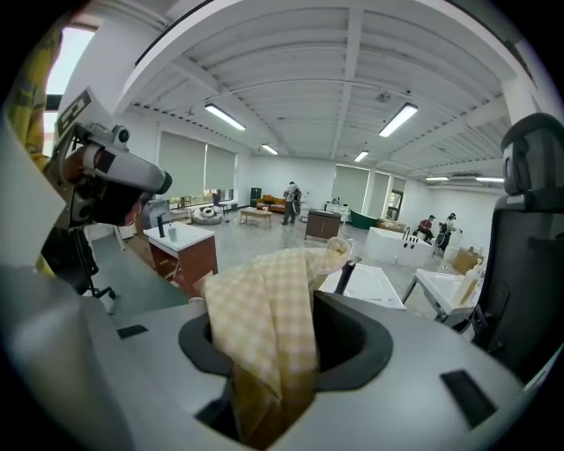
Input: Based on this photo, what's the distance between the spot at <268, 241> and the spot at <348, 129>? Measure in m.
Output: 3.255 meters.
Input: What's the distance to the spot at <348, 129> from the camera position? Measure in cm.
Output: 257.2 centimeters.
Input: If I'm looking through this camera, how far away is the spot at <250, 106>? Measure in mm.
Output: 2155 millimeters.
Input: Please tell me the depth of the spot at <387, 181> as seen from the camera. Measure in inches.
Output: 179.3 inches.
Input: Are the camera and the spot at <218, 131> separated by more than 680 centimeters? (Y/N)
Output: N.
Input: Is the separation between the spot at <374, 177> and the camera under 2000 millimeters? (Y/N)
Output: N.
